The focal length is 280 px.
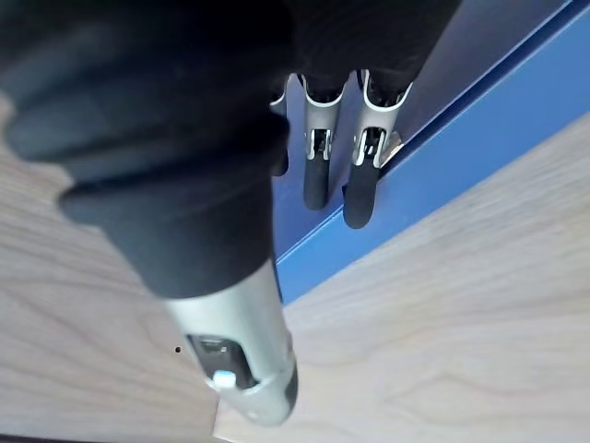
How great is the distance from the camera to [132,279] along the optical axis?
23.2cm

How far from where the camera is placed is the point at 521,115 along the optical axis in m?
0.10

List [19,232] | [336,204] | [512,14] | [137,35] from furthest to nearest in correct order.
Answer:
[19,232], [336,204], [512,14], [137,35]

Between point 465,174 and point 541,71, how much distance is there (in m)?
0.04

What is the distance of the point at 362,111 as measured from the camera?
112 millimetres

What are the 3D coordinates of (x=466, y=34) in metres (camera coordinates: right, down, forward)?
(0.068, -0.074, 0.105)

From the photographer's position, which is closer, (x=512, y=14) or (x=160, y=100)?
(x=160, y=100)

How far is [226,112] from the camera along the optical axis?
45 millimetres

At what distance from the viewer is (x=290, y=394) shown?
7.6 centimetres

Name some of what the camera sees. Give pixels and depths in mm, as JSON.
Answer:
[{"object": "blue folder", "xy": [433, 175], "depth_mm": 122}]

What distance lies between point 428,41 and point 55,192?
10.39 inches

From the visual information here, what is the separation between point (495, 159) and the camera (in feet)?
0.38

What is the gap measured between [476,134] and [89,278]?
25.8cm

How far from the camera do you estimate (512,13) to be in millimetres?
92

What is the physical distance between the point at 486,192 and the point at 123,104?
0.12 meters

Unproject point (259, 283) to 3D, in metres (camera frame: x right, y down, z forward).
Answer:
(-0.006, 0.011, 0.061)

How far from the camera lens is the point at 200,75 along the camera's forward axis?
0.04 metres

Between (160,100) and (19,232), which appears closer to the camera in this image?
(160,100)
